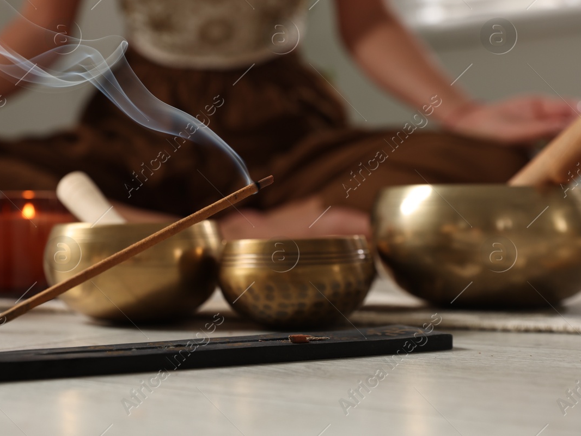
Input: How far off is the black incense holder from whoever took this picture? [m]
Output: 0.516 metres
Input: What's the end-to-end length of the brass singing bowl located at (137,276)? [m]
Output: 0.091 metres
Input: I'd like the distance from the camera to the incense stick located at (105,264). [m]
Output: 0.557 metres
